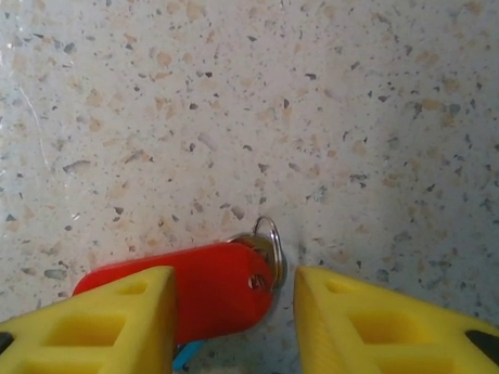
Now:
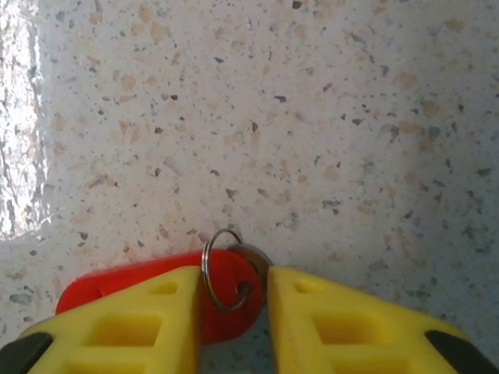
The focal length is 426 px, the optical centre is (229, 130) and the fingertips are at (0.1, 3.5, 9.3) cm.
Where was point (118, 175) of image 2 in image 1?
[154, 150]
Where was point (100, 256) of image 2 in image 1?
[135, 230]
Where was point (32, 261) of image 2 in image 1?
[67, 236]
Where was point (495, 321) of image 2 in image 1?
out of view
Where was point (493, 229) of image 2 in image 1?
out of view
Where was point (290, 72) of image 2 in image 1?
[319, 50]
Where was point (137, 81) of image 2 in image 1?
[172, 59]
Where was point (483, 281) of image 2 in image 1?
out of view
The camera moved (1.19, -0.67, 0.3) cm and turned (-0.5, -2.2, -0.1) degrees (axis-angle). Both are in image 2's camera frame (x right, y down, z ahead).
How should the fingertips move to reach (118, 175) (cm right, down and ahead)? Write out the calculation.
In image 1: (154, 150)
Lens distortion: small
Corrected for the turn = (154, 150) rotated by (0.5, 2.2, 0.1) degrees = (171, 146)
Parallax in x = 171 − 118 = 53 px
Pixels from centre = 171 − 229 = -58 px
Depth = (focal length × move right − pixels from centre × move ahead) ÷ parallax = (426 × 1.19 − (-58) × 0.3) ÷ 53 = (506.94 − (-17.4)) ÷ 53 = 524.34 ÷ 53 = 9.9 cm
Right of the camera = (x − centre x) × depth ÷ focal length = (118 − 229) × 9.9 ÷ 426 = -2.6 cm
Down from the camera = (y − centre y) × depth ÷ focal length = (175 − 130) × 9.9 ÷ 426 = 1.0 cm
From the fingertips = (right, down, depth) − fingertips = (-2.6, 1.0, 9.9) − (0.1, 3.5, 9.3) = (-2.7, -2.5, 0.6) cm
Between the fingers? no
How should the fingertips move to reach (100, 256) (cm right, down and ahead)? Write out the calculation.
In image 1: (135, 230)
Lens distortion: small
Corrected for the turn = (135, 230) rotated by (0.5, 2.2, 0.1) degrees = (152, 225)
Parallax in x = 152 − 100 = 52 px
Pixels from centre = 152 − 229 = -77 px
Depth = (focal length × move right − pixels from centre × move ahead) ÷ parallax = (426 × 1.19 − (-77) × 0.3) ÷ 52 = (506.94 − (-23.1)) ÷ 52 = 530.04 ÷ 52 = 10.2 cm
Right of the camera = (x − centre x) × depth ÷ focal length = (100 − 229) × 10.2 ÷ 426 = -3.1 cm
Down from the camera = (y − centre y) × depth ÷ focal length = (256 − 130) × 10.2 ÷ 426 = 3.0 cm
From the fingertips = (right, down, depth) − fingertips = (-3.1, 3.0, 10.2) − (0.1, 3.5, 9.3) = (-3.2, -0.5, 0.9) cm
Between the fingers? maybe
